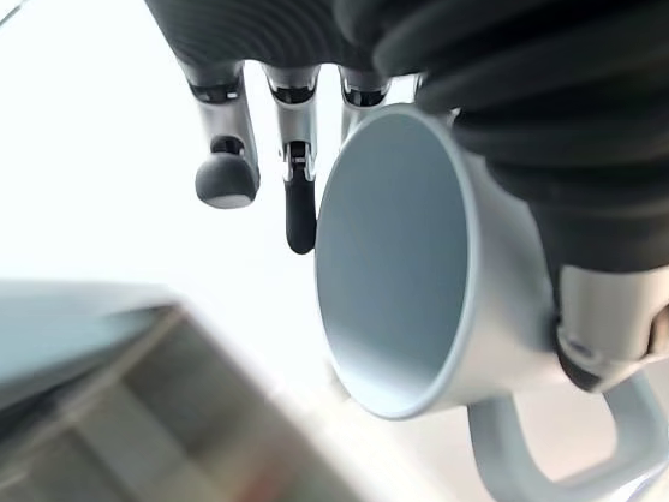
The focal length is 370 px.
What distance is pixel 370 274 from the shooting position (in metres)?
0.136

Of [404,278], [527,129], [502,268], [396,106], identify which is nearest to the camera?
[527,129]

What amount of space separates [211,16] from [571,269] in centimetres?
8.2

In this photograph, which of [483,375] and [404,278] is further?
[404,278]

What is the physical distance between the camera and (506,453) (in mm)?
91

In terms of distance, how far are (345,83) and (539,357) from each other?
98 millimetres

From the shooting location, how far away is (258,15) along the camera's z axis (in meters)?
0.070

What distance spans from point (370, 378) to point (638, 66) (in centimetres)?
9.6

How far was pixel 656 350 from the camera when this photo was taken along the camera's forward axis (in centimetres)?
7.1

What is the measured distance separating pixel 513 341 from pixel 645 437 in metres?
0.061

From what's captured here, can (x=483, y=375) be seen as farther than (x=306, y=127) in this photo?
No

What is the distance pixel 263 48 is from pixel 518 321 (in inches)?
3.07

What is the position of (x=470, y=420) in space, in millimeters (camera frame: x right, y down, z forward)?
(37, 46, 99)

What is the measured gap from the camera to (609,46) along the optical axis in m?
0.042

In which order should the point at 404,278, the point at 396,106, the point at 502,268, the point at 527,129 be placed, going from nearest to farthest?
the point at 527,129 → the point at 502,268 → the point at 396,106 → the point at 404,278

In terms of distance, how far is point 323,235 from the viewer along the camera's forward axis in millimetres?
140

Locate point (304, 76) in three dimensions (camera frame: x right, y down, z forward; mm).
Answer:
(-9, -51, 115)

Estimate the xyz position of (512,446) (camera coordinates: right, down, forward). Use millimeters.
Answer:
(45, 49, 91)

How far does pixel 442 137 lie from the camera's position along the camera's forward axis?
75 millimetres

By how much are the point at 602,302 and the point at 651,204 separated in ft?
0.079

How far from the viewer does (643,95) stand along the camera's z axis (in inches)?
1.77

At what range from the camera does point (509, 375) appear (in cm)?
8.6

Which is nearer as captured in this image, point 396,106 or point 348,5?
point 348,5
